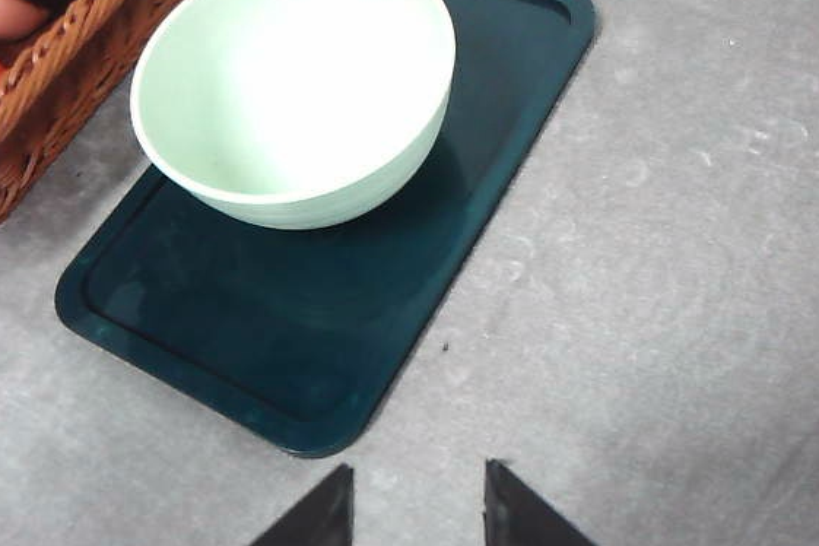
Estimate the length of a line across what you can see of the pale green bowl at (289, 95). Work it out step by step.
True span ~ 13.0 cm
Edge pixels: (132, 103), (445, 103)
Span in the image = 445 - 132 = 313 px
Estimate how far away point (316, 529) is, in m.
0.10
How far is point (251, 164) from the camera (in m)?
0.31
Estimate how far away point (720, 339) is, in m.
0.26
